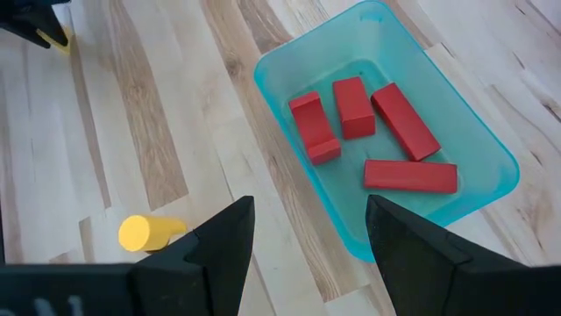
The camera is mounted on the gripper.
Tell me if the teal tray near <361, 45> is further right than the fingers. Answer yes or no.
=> Yes
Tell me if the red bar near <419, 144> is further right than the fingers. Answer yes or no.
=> Yes
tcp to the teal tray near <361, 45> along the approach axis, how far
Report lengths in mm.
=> 208
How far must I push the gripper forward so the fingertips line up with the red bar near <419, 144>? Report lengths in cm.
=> 14.1
